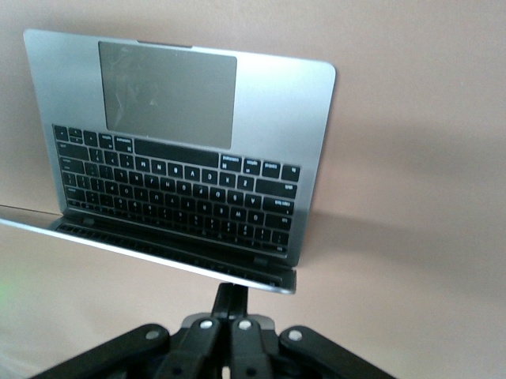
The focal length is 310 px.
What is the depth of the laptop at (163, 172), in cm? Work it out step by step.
Real size ≈ 20.2 cm
Edge pixels: (151, 260), (181, 45)
Size in pixels = sqrt((181 - 151)^2 + (260 - 45)^2) = 217 px
Depth = focal length * real size / size in pixels = 310 * 20.2 / 217 = 28.9 cm
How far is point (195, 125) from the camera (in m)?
0.294
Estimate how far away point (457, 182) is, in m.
0.269
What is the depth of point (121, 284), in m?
0.422
